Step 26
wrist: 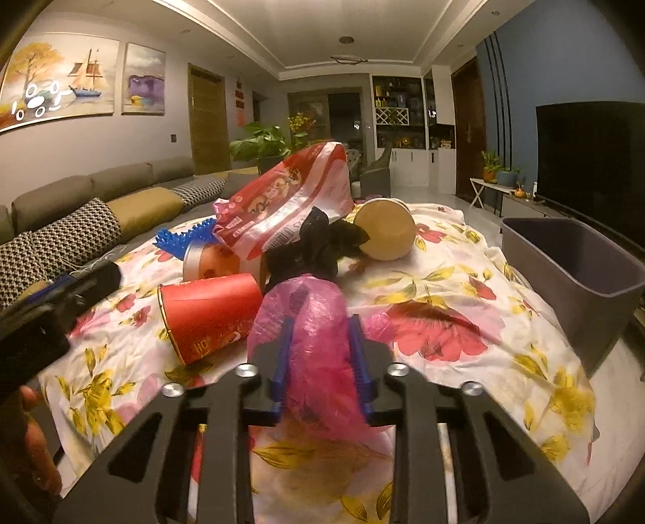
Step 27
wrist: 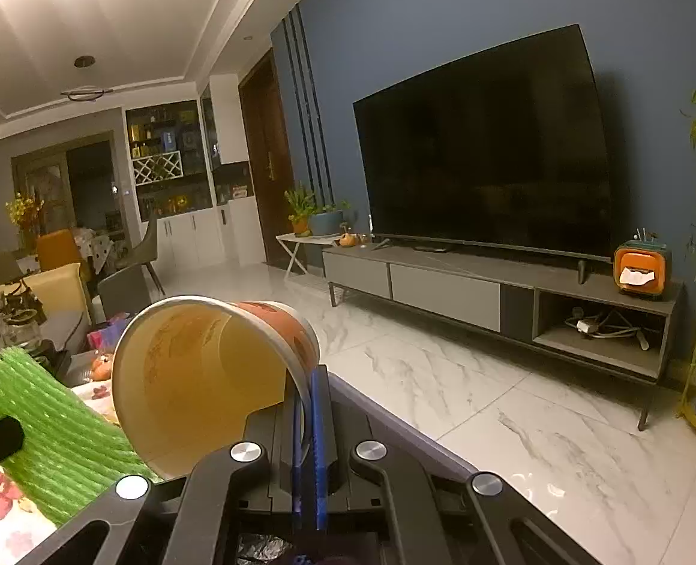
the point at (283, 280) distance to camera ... 130 in.
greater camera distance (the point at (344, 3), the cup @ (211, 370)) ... The point at (344, 3).
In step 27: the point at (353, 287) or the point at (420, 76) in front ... The point at (420, 76).
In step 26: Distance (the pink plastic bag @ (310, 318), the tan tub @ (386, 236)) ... 7 in.
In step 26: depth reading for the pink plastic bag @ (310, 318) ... 4 in.
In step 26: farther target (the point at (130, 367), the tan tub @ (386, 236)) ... The tan tub @ (386, 236).
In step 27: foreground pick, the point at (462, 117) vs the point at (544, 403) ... The point at (544, 403).
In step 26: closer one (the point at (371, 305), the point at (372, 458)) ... The point at (372, 458).
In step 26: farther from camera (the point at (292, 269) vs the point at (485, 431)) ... The point at (292, 269).
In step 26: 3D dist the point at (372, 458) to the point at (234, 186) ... 90 in.
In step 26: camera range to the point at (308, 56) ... 128 in.
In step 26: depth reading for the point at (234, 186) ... 82 in.
